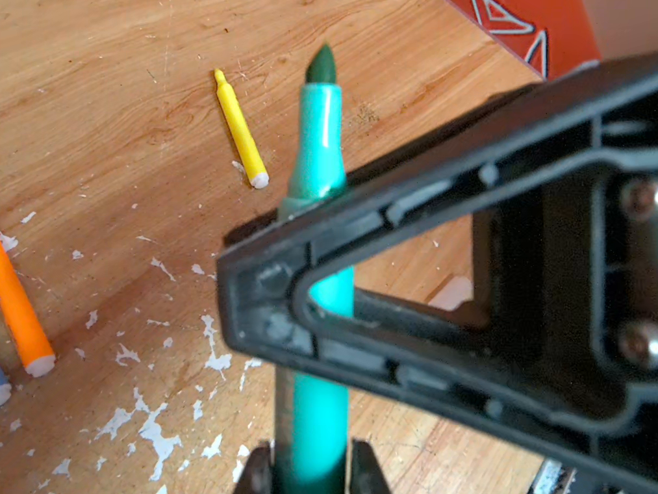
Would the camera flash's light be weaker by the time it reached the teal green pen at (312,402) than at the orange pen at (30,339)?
No.
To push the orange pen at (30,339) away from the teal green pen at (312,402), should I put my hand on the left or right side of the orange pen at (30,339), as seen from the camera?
Right.
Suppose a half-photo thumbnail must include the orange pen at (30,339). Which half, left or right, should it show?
Left.
